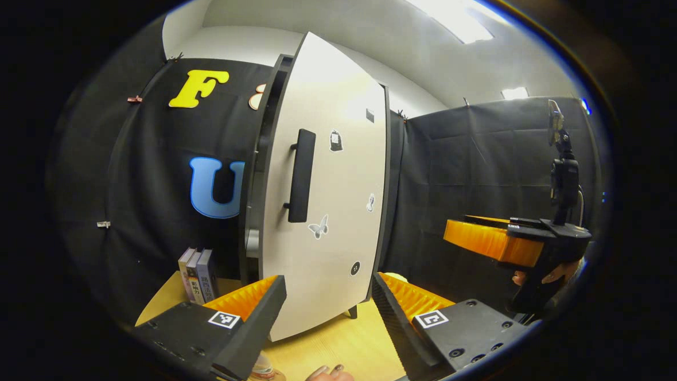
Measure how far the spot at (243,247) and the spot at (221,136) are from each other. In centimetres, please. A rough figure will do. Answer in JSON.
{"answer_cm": 67}
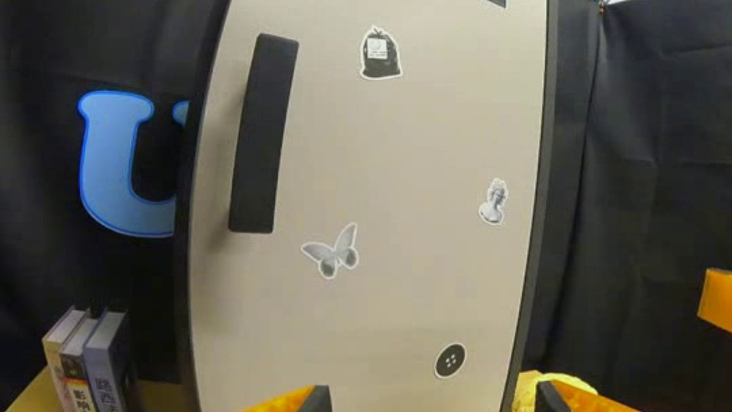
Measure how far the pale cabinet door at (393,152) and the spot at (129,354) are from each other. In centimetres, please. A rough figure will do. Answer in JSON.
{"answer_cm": 55}
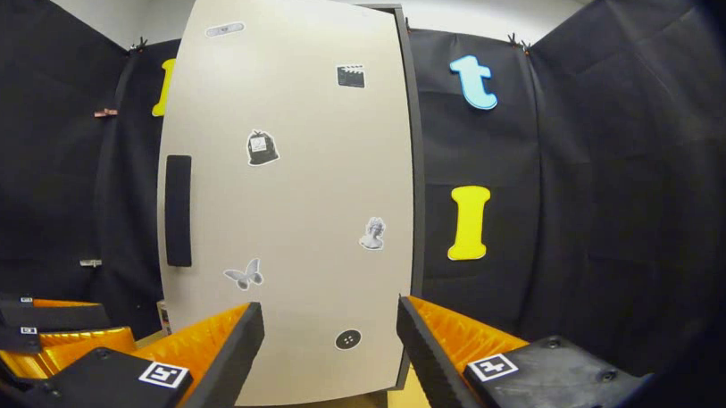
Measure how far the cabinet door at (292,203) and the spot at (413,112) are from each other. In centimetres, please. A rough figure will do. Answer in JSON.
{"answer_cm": 23}
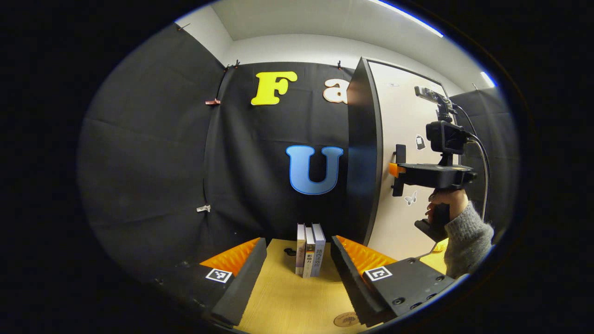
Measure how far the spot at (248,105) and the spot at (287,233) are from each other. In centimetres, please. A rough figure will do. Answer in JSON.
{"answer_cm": 92}
